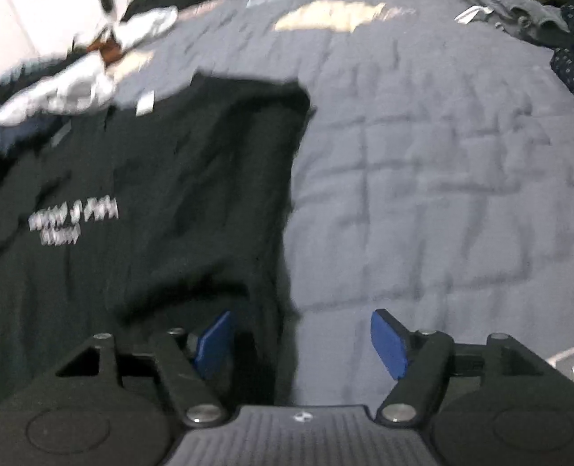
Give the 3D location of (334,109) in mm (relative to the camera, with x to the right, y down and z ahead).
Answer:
(42, -113, 287)

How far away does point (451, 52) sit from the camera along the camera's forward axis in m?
0.32

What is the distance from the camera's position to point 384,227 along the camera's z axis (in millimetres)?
190

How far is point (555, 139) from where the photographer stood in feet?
0.63

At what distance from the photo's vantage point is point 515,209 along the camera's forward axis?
6.67 inches

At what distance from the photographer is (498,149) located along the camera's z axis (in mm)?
203

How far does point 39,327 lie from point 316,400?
220 millimetres

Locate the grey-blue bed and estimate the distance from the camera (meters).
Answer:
(439,186), 0.198 meters

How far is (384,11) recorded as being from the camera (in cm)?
48.4

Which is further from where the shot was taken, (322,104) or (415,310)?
(322,104)

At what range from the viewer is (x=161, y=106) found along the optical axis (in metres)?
0.36

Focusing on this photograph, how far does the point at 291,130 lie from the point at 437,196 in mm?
131

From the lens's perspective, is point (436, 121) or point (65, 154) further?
point (65, 154)

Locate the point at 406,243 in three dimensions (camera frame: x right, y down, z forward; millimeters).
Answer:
(67, 6, 179)

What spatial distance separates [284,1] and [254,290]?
792 mm

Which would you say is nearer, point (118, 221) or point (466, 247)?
point (466, 247)

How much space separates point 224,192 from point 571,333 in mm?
226

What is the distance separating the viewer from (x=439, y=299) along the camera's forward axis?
0.500 ft
